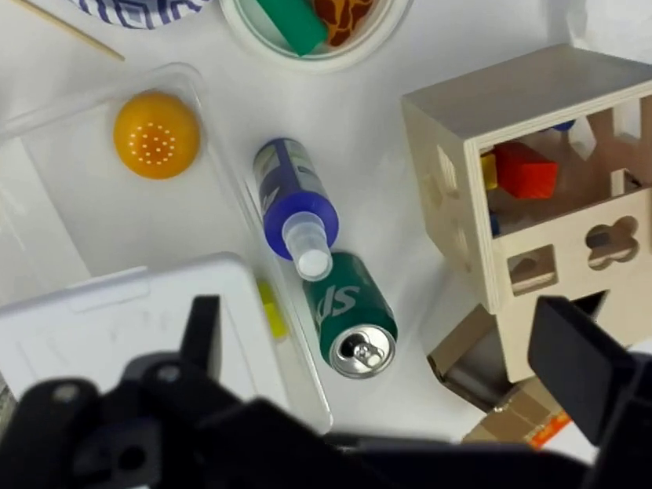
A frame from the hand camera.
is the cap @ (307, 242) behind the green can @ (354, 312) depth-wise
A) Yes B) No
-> B
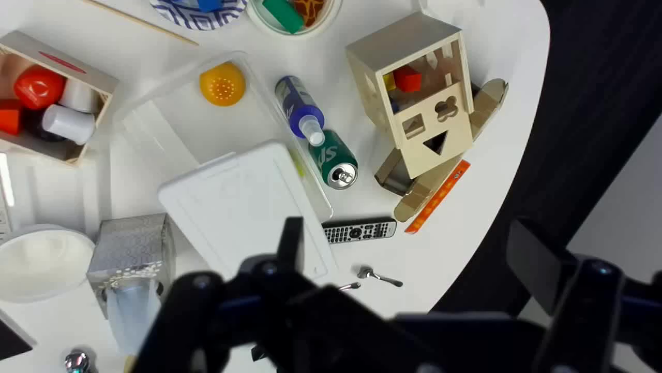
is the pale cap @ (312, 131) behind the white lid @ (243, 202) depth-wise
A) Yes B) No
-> B
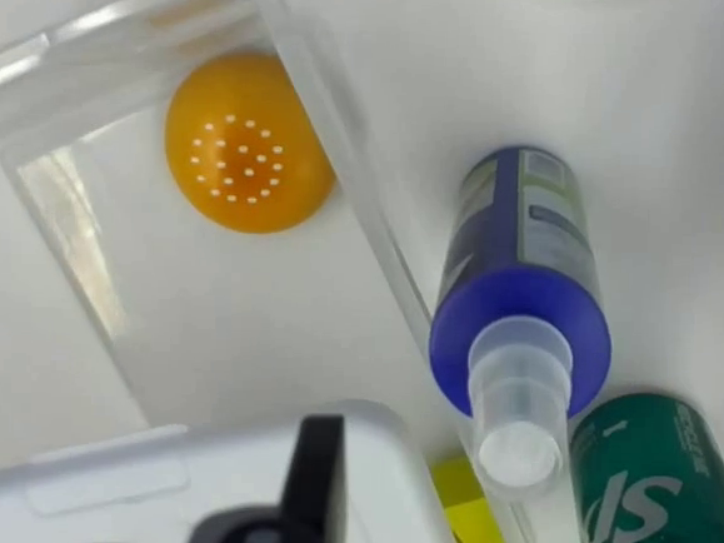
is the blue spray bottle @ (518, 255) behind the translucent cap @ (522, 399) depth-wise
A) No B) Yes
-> B
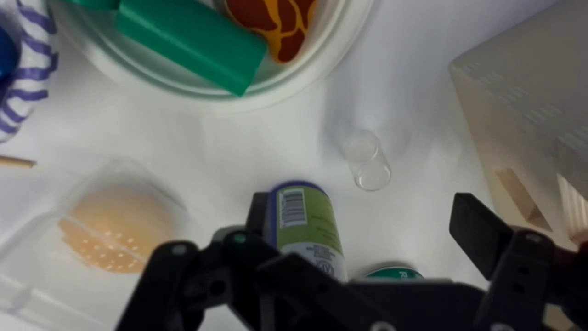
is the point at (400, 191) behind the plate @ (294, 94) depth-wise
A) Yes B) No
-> A
